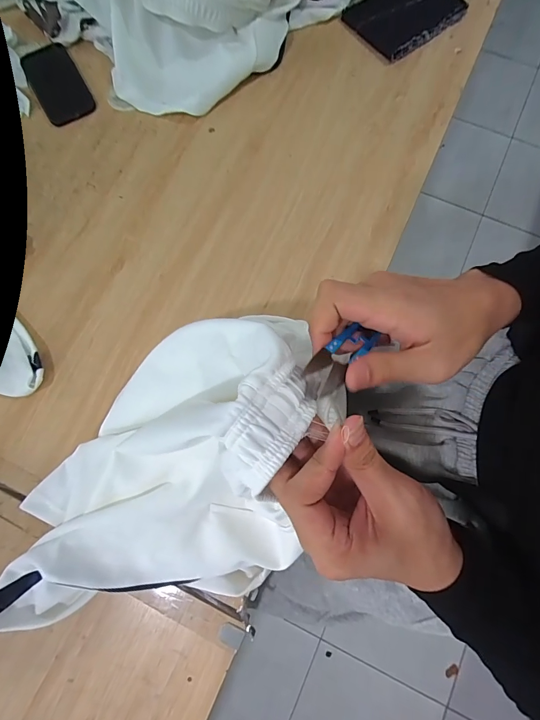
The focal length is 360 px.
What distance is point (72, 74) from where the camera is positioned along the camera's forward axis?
1.988ft

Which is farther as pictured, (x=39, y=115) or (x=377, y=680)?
(x=377, y=680)

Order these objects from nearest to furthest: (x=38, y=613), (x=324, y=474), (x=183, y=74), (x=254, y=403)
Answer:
(x=324, y=474), (x=254, y=403), (x=38, y=613), (x=183, y=74)

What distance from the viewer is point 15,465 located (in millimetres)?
467

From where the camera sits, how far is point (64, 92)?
59.4 cm

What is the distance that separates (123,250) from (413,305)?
45.0 cm

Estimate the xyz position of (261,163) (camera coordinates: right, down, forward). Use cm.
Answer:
(-1.3, -30.7, 56.4)

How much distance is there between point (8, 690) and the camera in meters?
0.406

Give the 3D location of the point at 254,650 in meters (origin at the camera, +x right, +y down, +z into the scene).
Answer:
(-0.050, 0.915, 1.138)

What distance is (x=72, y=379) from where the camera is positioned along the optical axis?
0.486 m

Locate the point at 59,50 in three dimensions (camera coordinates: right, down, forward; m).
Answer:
(-0.361, -0.530, 0.618)

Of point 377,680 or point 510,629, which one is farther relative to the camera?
point 377,680

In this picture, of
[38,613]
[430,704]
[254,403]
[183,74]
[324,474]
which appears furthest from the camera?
[430,704]

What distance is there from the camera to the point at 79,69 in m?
0.621

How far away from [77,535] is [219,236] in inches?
16.98

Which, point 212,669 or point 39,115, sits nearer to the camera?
point 212,669

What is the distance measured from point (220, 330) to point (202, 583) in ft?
0.944

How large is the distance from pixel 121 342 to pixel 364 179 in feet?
1.425

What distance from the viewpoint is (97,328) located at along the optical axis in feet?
1.644

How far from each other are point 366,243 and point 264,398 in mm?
381

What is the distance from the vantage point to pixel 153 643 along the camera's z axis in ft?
1.376

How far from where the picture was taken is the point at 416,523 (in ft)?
0.704

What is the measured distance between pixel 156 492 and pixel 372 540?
0.870ft
